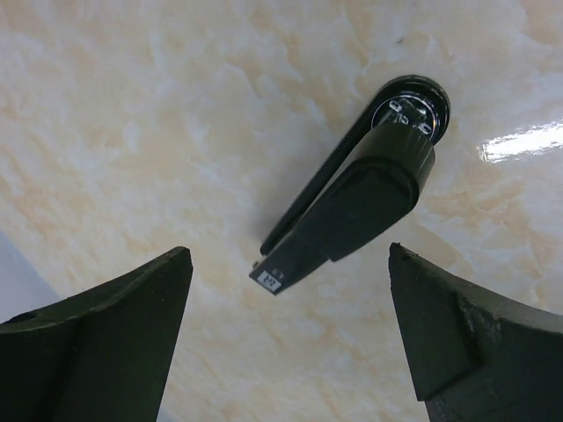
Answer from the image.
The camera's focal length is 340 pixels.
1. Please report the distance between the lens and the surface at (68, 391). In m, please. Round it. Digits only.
0.07
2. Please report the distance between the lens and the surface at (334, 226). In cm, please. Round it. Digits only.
14
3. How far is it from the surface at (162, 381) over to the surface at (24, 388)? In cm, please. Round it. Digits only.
6
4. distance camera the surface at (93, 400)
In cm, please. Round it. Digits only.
8
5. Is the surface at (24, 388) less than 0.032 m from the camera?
no
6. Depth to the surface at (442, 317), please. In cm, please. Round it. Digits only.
9
